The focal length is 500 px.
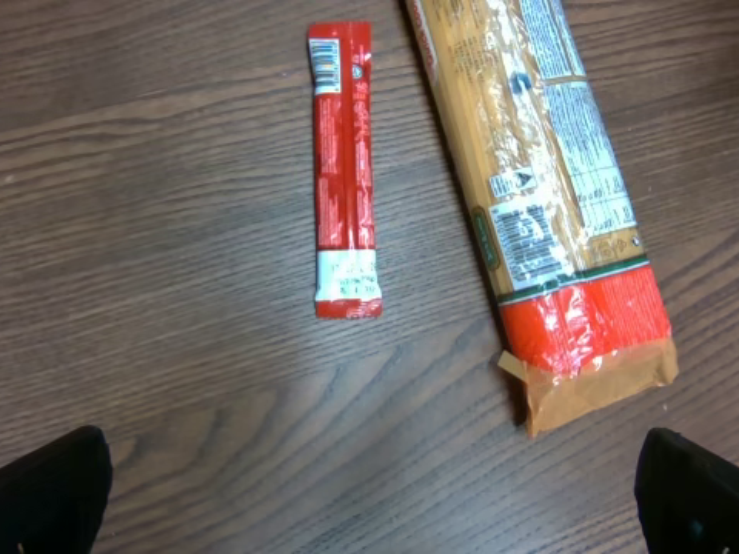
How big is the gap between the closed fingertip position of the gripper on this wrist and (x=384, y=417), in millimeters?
162

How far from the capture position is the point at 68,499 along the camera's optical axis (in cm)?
8.2

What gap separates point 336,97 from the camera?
0.847 feet

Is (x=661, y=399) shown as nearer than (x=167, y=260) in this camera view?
No

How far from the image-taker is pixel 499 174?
0.819ft

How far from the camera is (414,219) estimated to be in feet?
0.876

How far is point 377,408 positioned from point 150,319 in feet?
0.394

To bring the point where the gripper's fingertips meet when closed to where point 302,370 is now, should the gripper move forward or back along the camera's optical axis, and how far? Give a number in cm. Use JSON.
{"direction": "forward", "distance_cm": 15.4}

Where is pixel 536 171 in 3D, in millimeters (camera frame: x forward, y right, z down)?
(248, 83, -52)

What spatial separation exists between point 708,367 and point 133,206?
0.325 m

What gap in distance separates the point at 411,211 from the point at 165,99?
139 mm

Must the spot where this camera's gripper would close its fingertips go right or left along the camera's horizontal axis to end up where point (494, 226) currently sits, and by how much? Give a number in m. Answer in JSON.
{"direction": "right", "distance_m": 0.064}

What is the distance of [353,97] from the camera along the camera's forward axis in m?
0.259

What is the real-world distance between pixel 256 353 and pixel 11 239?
0.128 m

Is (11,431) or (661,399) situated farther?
(661,399)

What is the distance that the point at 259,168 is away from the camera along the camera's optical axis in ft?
0.844

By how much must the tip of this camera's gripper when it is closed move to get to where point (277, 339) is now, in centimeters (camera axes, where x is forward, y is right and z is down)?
(15.4, -4.4, -0.3)

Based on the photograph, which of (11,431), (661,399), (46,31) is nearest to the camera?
(11,431)

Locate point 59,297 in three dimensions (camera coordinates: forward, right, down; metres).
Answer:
(0.235, -0.147, 0.010)

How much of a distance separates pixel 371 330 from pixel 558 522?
0.141 m

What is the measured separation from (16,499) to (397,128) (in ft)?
0.787

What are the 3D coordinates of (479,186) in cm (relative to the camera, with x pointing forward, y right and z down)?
(25.5, 5.6, -4.6)

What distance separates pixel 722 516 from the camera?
67 mm

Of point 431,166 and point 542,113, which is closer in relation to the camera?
point 542,113

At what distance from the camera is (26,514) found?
0.238 feet

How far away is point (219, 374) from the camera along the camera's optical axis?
0.795ft

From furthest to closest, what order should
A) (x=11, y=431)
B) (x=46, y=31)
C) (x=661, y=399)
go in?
(x=661, y=399), (x=46, y=31), (x=11, y=431)
